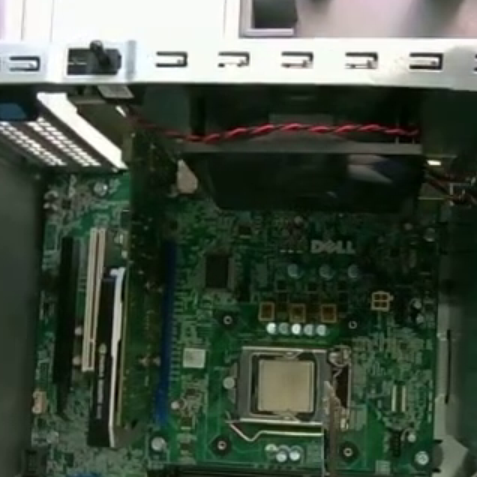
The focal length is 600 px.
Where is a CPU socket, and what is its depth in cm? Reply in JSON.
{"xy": [282, 381], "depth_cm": 34.9}
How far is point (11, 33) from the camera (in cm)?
38.9
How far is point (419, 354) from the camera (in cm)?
35.1
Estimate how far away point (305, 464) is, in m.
0.352
